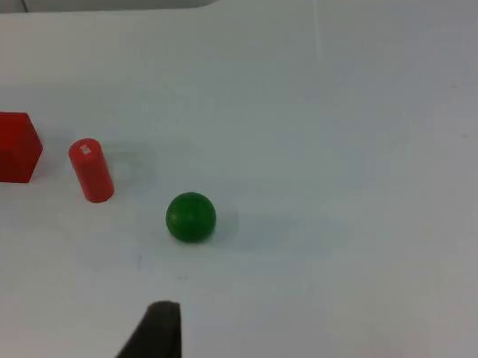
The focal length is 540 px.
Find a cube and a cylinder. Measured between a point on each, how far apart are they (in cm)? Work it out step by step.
Cube: pixel (3, 146), depth ≈ 50.1 cm
Cylinder: pixel (91, 170), depth ≈ 48.0 cm
Gap in the image plane ≈ 8.8 cm
Depth gap = 50.1 - 48.0 = 2.1 cm
Total distance = sqrt(gap in the image plane^2 + depth gap^2) = sqrt(8.8^2 + 2.1^2) = 9.0 cm
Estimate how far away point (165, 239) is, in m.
0.482
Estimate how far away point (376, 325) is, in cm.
41.6
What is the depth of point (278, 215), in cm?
49.0
